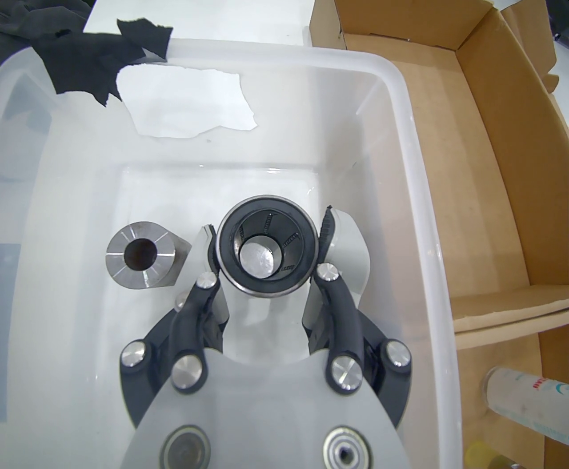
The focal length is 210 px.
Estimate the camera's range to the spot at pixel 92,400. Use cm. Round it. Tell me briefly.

Around 14 cm.

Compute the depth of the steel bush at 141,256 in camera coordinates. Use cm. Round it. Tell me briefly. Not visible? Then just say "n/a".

Estimated at 12 cm.

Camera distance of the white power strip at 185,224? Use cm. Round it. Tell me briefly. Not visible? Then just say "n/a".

n/a

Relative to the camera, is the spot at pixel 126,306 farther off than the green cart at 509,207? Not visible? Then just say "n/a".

n/a

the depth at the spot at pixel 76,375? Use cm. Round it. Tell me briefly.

Close to 14 cm.

